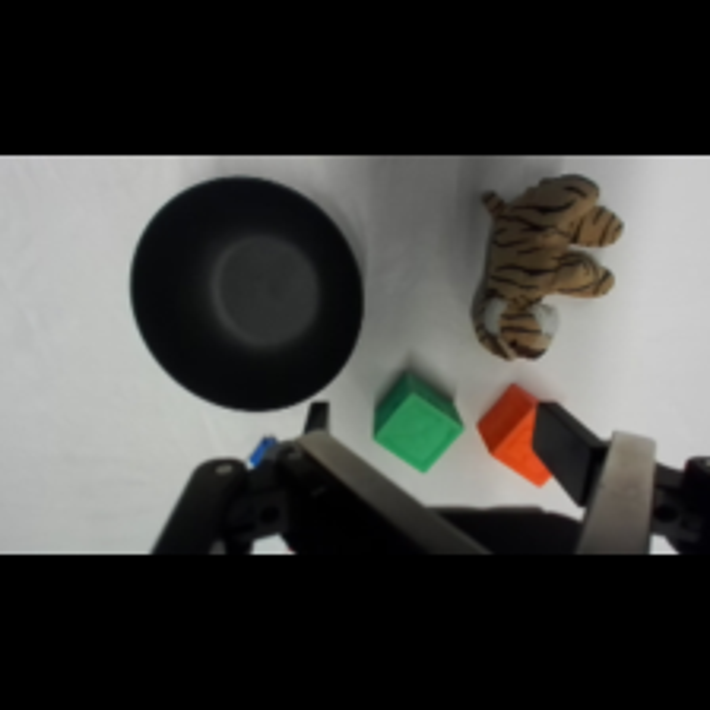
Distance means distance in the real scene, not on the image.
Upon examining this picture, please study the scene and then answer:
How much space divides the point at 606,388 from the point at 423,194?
239 millimetres

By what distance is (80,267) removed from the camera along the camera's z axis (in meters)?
0.340

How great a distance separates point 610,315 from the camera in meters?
0.330

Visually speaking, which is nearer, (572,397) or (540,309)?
(540,309)

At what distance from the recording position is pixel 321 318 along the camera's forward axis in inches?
13.28

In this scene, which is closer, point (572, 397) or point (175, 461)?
point (572, 397)

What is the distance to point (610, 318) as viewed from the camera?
1.085 ft

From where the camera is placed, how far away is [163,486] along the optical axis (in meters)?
0.403

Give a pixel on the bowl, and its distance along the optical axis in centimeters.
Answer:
(245,290), 33.7 centimeters

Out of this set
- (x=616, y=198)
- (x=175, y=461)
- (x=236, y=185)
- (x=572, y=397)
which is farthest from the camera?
(x=175, y=461)

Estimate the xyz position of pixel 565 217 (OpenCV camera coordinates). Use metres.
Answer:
(0.134, -0.092, 0.246)

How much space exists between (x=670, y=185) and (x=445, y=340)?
0.209 metres

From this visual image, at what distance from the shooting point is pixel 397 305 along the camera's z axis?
33.6 cm

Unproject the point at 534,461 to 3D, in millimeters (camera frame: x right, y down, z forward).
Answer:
(147, 84, 316)

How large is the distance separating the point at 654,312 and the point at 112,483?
0.546m

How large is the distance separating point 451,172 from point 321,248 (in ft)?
0.391

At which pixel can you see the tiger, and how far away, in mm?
[540, 261], 261 mm

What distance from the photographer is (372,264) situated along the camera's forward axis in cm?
32.7

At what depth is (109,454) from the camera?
0.395 metres
